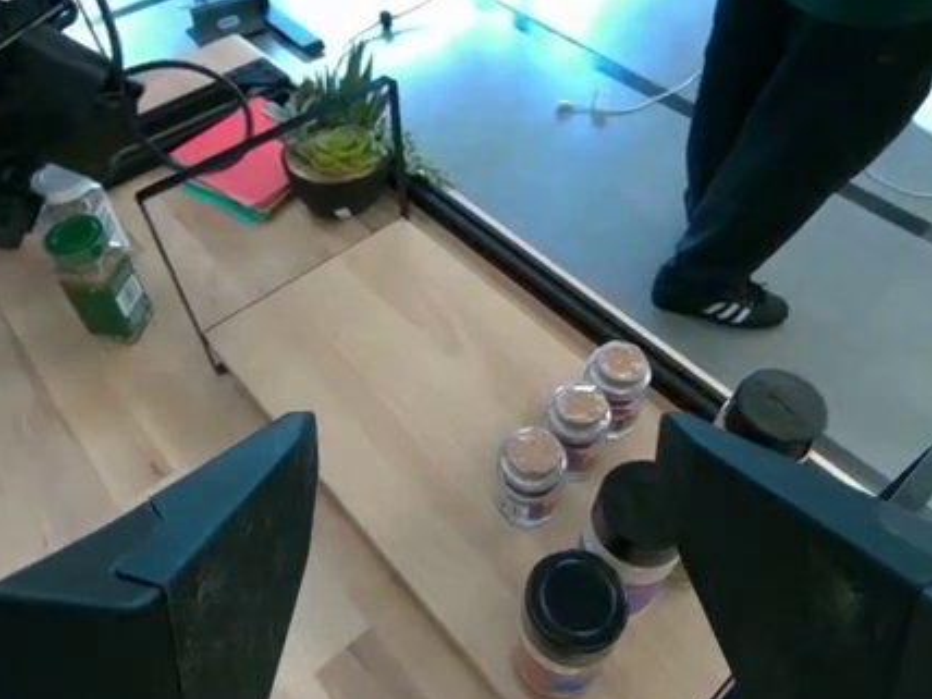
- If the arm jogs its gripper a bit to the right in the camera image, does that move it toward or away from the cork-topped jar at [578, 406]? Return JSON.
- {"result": "toward"}
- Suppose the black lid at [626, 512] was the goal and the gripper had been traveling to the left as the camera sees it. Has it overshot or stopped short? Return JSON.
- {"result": "overshot"}
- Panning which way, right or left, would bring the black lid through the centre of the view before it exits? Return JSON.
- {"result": "right"}
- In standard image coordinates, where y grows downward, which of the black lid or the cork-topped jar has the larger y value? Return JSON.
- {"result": "the black lid"}
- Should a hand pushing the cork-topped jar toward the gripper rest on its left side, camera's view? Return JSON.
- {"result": "no"}
